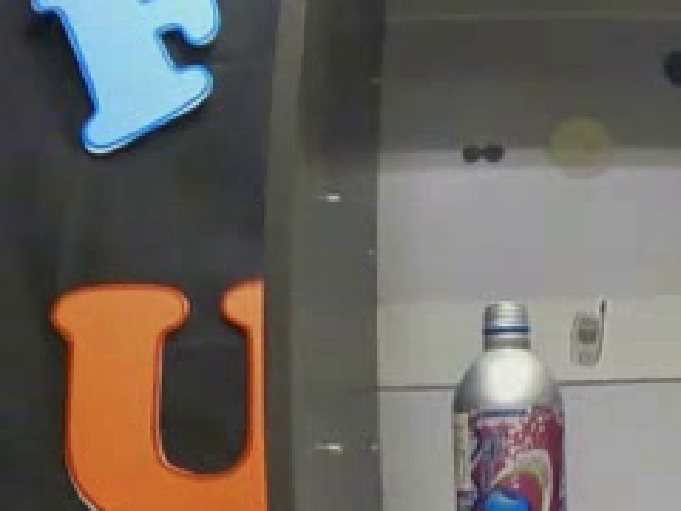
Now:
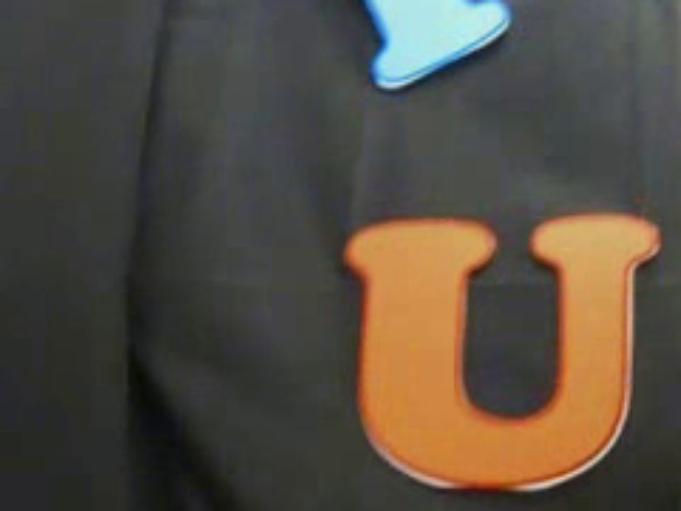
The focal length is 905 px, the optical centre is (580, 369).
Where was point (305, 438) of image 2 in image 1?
[20, 494]
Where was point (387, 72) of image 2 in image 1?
[95, 138]
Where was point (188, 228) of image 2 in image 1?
out of view
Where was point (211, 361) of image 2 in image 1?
out of view
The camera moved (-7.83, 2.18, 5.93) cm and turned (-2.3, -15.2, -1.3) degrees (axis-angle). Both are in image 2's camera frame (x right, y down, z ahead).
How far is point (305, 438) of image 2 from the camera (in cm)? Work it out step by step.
Match in image 1: (20, 494)
Lens distortion: too large to triangulate
Depth by eye ≈ 87.0 cm
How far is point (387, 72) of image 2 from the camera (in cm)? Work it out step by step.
Match in image 1: (95, 138)
Lens distortion: too large to triangulate
Depth by eye ≈ 93.0 cm
